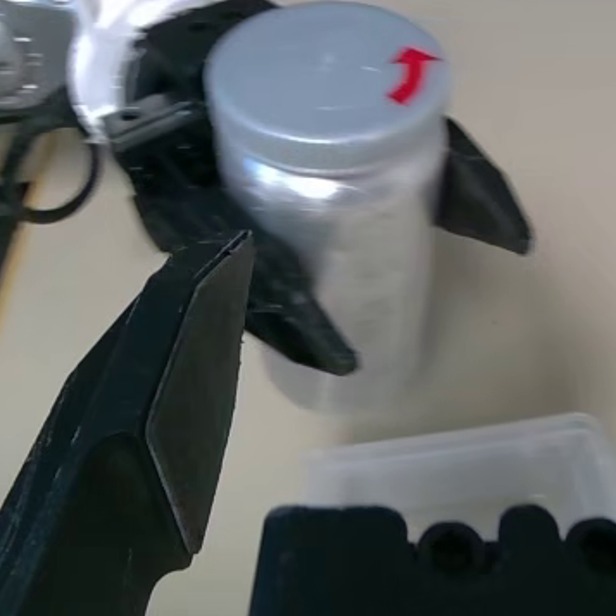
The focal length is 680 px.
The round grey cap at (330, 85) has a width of 51 millimetres.
